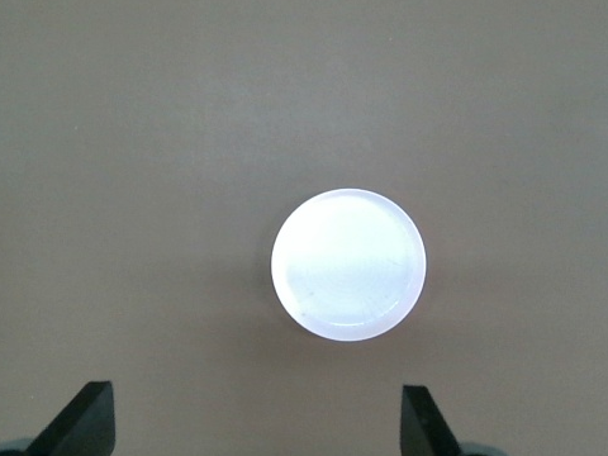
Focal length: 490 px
[request] Can you tell if the plain pale disc is more than 0.3 m away from the camera? It may not be in the frame, in which case answer "skip".
[reply] yes
[request] need distance the surface at (497, 428) to the surface at (606, 50)
[reply] 0.485 m
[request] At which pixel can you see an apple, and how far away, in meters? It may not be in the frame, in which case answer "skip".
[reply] skip
